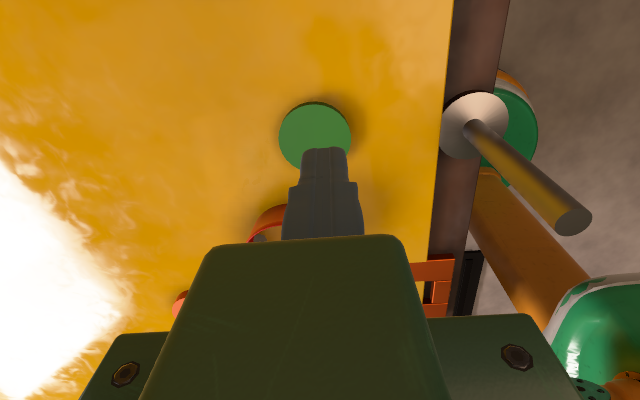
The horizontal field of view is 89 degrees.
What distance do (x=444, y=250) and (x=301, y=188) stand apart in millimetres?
339

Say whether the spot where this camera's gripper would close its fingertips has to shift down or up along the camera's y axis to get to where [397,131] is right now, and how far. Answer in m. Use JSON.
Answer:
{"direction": "up", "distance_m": 0.048}

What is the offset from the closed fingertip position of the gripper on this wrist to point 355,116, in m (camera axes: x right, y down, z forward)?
(0.031, -0.061, 0.146)

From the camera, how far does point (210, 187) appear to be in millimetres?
358

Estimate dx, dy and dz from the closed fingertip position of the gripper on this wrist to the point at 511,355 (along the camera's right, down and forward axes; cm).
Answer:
(2.9, 4.5, -11.3)

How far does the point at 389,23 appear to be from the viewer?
0.271 meters

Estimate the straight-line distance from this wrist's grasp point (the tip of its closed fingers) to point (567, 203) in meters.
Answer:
0.143

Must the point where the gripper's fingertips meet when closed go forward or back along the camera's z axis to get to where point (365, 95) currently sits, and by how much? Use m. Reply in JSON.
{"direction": "forward", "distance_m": 0.135}

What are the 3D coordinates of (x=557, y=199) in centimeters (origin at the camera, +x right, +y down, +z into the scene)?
(14.0, 0.0, 19.4)

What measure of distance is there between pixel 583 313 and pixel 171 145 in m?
0.474

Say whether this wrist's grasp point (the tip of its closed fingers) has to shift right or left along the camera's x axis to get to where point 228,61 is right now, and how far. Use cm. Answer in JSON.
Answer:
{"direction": "left", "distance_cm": 8.3}

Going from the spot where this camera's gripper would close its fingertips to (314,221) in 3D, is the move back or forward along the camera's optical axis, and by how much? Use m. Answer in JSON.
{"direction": "back", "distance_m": 0.057}

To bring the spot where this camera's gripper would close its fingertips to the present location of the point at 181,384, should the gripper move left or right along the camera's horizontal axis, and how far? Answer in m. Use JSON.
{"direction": "left", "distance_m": 0.016}

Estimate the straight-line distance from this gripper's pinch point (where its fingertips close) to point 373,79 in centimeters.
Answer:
16.2

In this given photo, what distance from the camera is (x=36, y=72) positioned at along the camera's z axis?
0.970 ft

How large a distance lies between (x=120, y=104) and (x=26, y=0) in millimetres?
97

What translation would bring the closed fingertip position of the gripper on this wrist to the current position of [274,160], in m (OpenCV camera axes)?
(-0.049, -0.022, 0.172)

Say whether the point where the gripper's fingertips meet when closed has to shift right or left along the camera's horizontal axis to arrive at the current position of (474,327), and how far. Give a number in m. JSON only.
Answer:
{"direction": "right", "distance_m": 0.026}

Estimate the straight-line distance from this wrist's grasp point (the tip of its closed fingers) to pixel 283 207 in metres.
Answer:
0.199

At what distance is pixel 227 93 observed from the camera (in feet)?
0.995
